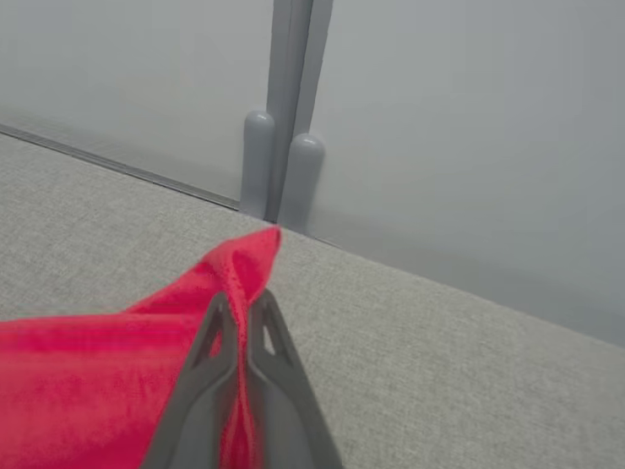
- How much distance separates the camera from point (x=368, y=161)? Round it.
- About 47 centimeters
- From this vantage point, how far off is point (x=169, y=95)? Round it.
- About 49 centimeters
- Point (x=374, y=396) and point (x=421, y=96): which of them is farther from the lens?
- Point (x=421, y=96)
